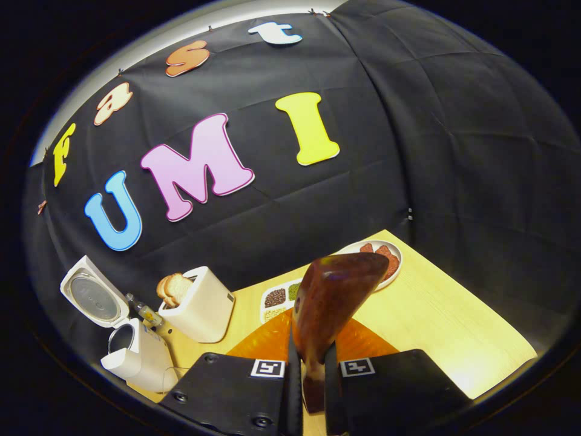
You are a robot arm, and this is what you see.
<question>Please determine how far apart the spoon seen at (333, 296) and pixel (311, 110) are. A rough figure will do.</question>
<answer>It comes to 71 centimetres.</answer>
<question>Pixel (395, 211) and the spoon seen at (333, 296): which of them is farther from the lens?</question>
<answer>I think pixel (395, 211).</answer>
<question>Range to pixel (315, 275)? A rough figure will do.</question>
<answer>7 centimetres or so.</answer>
<question>Between pixel (311, 110) and pixel (208, 329), which is at greater depth?</question>
<answer>Pixel (311, 110) is farther.</answer>
<question>distance camera pixel (408, 304)
A rough figure will do.</question>
<answer>Pixel (408, 304) sits about 30 centimetres away.</answer>
<question>Is pixel (327, 94) nearer than 100 centimetres to the camera or not?</question>
<answer>Yes.</answer>
